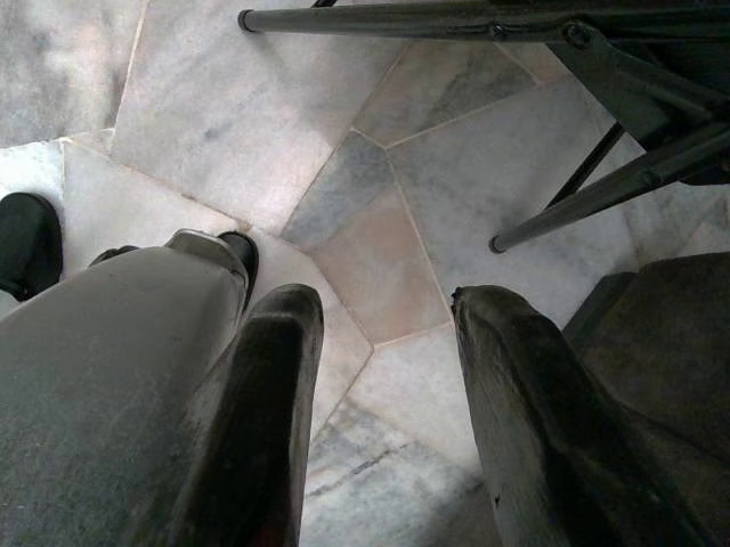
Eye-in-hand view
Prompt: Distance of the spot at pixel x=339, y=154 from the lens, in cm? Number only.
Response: 62.4

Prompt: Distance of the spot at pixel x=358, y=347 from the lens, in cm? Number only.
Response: 65.8

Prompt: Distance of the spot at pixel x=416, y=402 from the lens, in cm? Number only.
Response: 67.5

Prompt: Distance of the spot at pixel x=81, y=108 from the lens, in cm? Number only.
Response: 57.8

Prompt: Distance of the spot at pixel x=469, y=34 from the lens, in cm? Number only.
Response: 24.8

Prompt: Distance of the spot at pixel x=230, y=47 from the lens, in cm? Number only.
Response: 59.0

